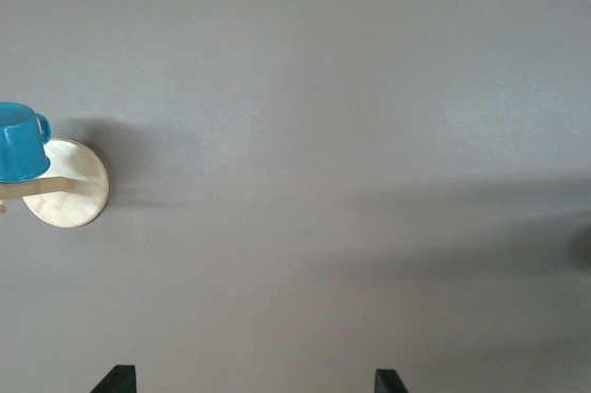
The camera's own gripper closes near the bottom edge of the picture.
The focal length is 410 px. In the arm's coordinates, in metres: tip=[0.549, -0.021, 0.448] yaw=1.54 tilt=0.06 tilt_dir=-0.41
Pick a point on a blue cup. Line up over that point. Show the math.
Blue cup: pixel (9, 134)
Going straight down, the gripper lands at: (281, 236)
Gap right in the picture ≈ -0.287 m
Gap up in the picture ≈ 0.141 m
Picture right, in the arm's axes = (cos(yaw), sin(yaw)) = (cos(1.54), sin(1.54)) = (0.031, 1.000)
Picture up, in the arm's axes = (-sin(yaw), cos(yaw)) = (-1.000, 0.031)
Move = gap right * picture right + gap up * picture up = -0.287 * (0.031, 1.000) + 0.141 * (-1.000, 0.031) = (-0.150, -0.283) m
New position = tip + move = (0.549, -0.021) + (-0.150, -0.283) = (0.399, -0.304) m
Length of the move = sqrt((-0.150)^2 + (-0.283)^2) = 0.320 m
Already lined up (within 0.02 m)? 0.320 >= 0.02, so no
